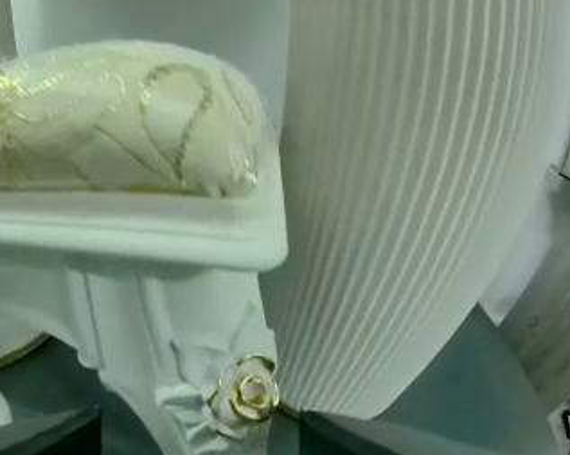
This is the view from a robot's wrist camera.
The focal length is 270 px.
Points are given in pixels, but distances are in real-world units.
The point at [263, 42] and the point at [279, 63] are 5.3 centimeters apart.
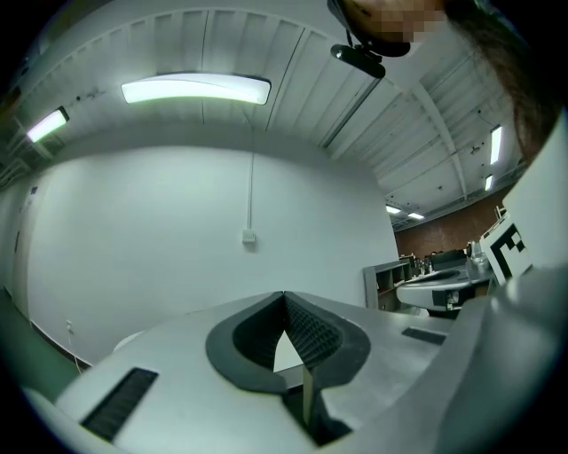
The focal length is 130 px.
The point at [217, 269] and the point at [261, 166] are 91.1 centimeters apart.
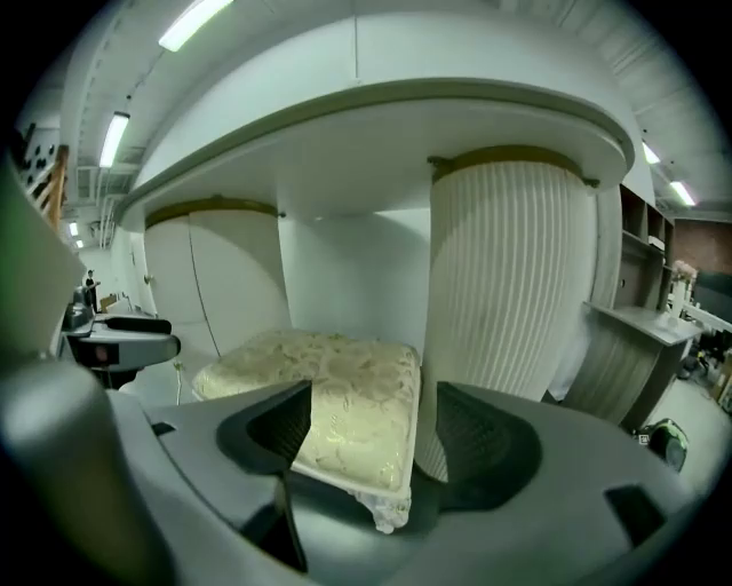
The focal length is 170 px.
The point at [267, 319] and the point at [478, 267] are 47.0 centimeters apart.
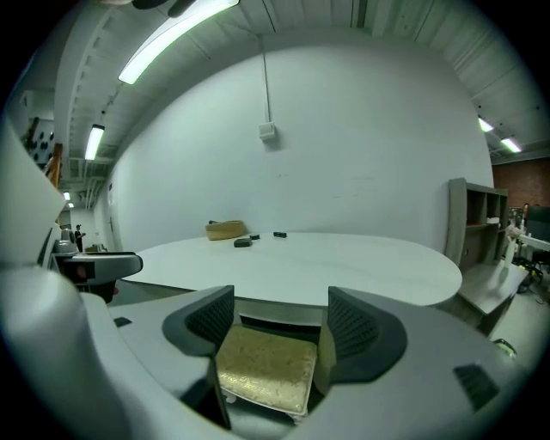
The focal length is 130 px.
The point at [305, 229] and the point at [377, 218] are 39.0 centimeters apart.
